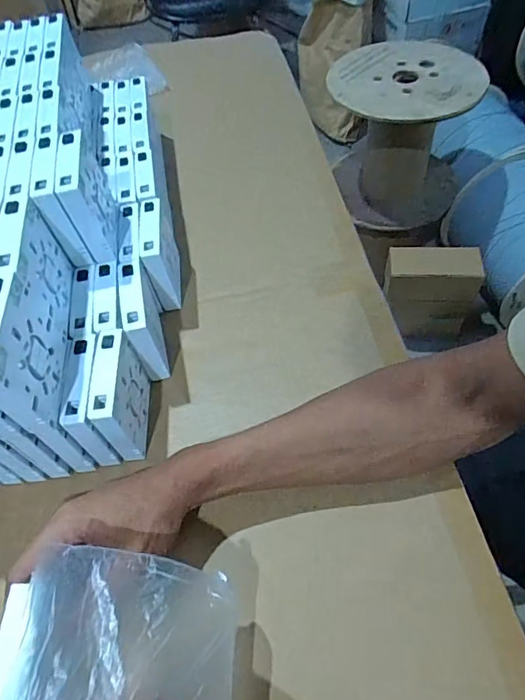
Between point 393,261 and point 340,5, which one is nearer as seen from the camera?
point 393,261

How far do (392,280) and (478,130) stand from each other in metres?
0.556

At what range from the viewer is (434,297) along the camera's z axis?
1188 mm

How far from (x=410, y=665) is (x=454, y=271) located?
0.944 m

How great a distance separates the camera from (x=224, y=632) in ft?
0.951

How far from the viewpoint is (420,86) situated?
40.32 inches

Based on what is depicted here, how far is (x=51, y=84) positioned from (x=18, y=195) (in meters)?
0.174

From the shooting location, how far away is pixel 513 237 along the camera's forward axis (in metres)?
1.150

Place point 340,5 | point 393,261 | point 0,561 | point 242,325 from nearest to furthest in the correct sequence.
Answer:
point 0,561, point 242,325, point 393,261, point 340,5

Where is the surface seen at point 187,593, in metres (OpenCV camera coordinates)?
(-0.047, 0.151, 0.295)

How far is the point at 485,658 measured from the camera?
0.323 m

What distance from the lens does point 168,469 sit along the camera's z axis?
35.8 cm

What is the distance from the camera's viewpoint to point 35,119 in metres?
0.450

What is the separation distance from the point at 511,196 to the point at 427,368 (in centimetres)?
103.9

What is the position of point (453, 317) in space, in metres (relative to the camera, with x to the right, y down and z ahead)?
(0.510, -0.085, 1.265)

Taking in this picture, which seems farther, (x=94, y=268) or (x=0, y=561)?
(x=94, y=268)

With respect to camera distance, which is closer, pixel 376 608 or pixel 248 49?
pixel 376 608

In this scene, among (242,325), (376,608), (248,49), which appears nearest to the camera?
(376,608)

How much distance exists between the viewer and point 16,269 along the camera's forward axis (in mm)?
341

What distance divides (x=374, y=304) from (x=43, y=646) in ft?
1.327

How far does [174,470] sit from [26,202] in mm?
247

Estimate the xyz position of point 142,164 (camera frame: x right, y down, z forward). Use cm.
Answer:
(-13.7, -21.2, 54.1)

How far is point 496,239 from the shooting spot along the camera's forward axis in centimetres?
116.2
